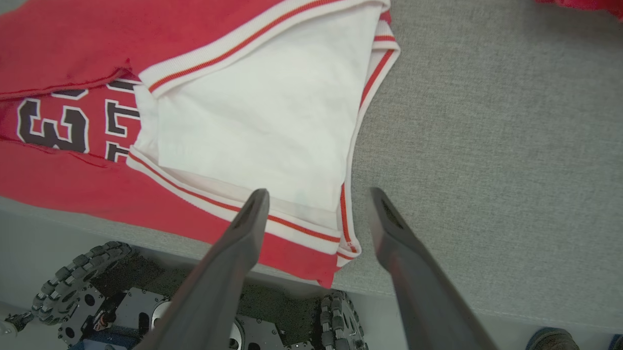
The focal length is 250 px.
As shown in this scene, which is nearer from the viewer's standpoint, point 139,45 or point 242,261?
point 242,261

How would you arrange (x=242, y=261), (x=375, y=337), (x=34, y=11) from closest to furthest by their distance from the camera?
(x=242, y=261) → (x=34, y=11) → (x=375, y=337)

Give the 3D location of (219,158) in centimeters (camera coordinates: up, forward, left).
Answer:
(1.2, 17.0, 6.3)

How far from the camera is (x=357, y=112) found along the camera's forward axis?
0.155 metres

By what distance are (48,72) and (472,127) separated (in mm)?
305

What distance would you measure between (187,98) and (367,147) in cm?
12.5

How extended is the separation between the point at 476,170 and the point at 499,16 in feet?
0.313

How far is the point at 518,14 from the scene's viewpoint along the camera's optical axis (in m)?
0.147

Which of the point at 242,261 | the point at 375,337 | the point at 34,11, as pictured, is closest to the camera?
the point at 242,261

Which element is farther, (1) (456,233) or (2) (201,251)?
(2) (201,251)

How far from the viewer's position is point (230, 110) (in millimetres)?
163

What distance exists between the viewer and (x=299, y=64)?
0.149 m

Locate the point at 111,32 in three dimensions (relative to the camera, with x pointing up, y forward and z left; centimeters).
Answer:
(9.8, 16.1, 13.6)

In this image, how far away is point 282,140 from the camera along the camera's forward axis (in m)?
0.162

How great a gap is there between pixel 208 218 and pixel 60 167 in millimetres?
130

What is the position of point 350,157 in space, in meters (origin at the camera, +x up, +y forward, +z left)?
(0.012, 0.167, -0.026)

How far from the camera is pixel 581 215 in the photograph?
160 mm

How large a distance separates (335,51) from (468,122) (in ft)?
0.312

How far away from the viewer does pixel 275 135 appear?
0.532 feet

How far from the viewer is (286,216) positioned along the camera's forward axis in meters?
0.176

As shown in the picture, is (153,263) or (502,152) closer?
(502,152)

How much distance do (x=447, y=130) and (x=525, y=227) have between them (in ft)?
0.281

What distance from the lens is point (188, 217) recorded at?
0.189 metres
